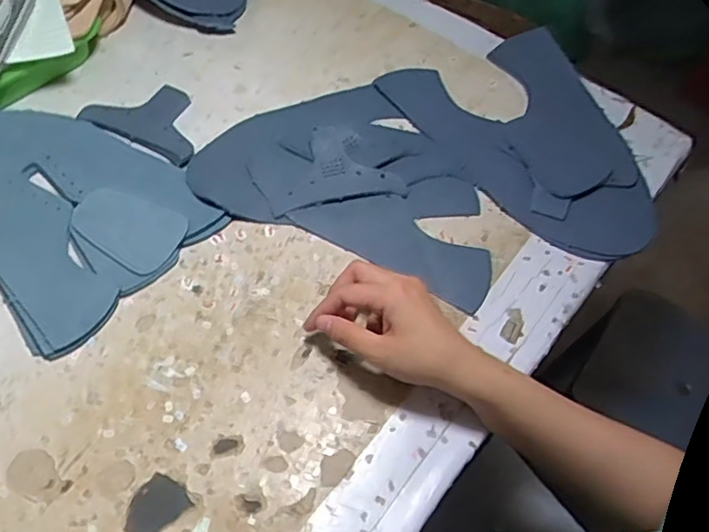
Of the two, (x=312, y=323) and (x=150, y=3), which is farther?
(x=150, y=3)

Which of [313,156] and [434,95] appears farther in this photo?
[434,95]

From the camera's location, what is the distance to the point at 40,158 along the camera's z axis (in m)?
0.558

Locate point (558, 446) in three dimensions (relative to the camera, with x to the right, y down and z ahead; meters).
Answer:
(0.144, 0.128, 0.435)

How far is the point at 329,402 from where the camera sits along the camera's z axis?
45.6 centimetres

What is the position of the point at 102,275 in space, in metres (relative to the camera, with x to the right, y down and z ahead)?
(-0.202, 0.008, 0.494)

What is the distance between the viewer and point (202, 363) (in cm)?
47.0

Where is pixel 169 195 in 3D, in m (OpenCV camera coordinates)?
(-0.163, -0.063, 0.542)

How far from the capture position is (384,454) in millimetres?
439

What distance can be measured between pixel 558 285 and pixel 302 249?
0.721ft

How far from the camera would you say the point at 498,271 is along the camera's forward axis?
1.729 ft

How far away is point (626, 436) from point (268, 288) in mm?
295

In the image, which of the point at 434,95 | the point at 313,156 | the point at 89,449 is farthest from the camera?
the point at 434,95

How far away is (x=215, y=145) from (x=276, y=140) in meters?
0.059

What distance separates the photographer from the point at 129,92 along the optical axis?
618mm

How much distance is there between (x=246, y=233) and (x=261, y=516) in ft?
0.776

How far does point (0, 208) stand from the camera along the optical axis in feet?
1.710

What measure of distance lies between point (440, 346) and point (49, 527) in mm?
282

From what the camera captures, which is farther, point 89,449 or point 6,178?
point 6,178

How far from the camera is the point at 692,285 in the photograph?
1.681 metres

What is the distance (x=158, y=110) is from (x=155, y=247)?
16.1 cm

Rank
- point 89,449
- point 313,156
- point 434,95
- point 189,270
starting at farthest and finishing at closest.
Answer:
point 434,95 > point 313,156 > point 189,270 > point 89,449

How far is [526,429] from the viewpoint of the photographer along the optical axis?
432 millimetres
